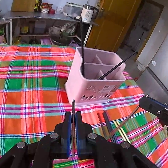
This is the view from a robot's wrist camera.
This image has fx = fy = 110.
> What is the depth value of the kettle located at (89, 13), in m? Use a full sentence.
Looking through the camera, the kettle located at (89, 13) is about 1.145 metres away.
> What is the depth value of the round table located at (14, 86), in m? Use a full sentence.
Looking through the camera, the round table located at (14, 86) is about 0.273 metres away.
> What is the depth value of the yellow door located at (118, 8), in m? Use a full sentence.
Looking through the camera, the yellow door located at (118, 8) is about 1.338 metres away.
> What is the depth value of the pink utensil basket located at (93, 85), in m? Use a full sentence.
Looking through the camera, the pink utensil basket located at (93, 85) is about 0.266 metres away.
